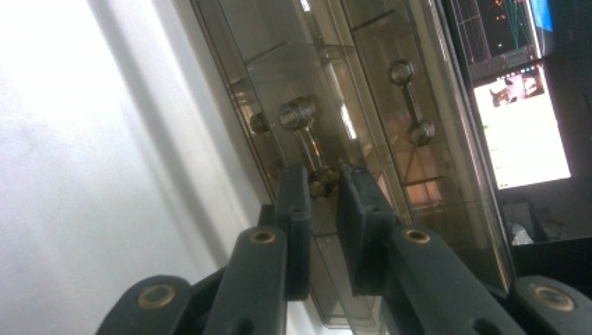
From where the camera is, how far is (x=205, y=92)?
0.154m

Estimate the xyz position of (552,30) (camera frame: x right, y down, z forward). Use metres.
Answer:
(2.112, -1.132, 2.483)

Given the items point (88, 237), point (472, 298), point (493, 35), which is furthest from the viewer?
point (493, 35)

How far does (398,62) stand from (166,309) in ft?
0.374

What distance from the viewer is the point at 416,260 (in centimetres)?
6.2

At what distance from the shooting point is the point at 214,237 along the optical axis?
0.451 feet

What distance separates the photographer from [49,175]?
0.295 ft

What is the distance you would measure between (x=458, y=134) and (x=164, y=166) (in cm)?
12.0

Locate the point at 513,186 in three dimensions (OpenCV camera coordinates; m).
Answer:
(1.268, 0.111, 1.756)

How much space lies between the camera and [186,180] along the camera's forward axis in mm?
132

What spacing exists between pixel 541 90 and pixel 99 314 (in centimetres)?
208.0

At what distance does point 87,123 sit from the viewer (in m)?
0.102

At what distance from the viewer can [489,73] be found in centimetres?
170.1

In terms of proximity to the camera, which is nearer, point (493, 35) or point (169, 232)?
point (169, 232)

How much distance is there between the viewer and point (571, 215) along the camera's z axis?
259.2 cm

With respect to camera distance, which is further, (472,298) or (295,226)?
(295,226)

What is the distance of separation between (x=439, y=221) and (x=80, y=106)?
0.146 m
